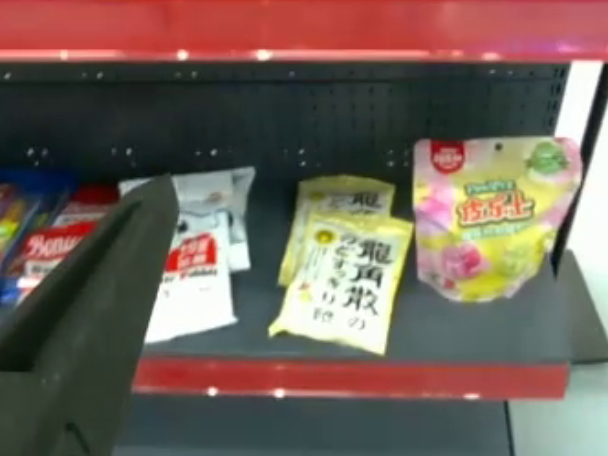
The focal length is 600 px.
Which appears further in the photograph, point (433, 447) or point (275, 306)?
point (433, 447)

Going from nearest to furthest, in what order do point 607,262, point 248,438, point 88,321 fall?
point 88,321 < point 248,438 < point 607,262

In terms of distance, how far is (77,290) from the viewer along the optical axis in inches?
3.86

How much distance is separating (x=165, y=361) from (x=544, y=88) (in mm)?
577

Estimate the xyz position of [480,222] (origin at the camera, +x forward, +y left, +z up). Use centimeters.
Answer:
(63.5, -19.2, 0.5)

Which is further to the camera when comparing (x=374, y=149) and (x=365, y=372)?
(x=374, y=149)

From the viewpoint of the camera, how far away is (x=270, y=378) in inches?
27.24

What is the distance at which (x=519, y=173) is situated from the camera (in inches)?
23.64

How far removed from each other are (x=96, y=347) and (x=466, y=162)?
1.810 feet

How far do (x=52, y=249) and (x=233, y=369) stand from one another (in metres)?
0.275

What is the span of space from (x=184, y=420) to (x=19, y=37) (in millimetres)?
828

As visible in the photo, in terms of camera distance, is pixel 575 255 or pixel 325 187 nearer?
pixel 325 187

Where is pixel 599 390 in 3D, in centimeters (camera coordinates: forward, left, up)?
(116.4, -59.5, -32.8)

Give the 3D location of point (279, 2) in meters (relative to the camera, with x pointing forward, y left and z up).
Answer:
(0.366, 0.014, 0.136)

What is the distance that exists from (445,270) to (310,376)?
0.196m

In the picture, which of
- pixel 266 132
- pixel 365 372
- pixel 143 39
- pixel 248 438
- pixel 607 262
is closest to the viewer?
pixel 143 39

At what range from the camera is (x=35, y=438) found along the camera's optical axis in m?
0.076

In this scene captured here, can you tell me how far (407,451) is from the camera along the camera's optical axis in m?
1.013

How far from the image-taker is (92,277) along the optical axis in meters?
0.100

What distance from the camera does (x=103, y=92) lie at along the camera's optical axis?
0.817 m

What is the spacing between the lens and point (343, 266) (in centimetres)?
73.1

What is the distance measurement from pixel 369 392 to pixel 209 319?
0.659 ft

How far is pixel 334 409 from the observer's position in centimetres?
107.4
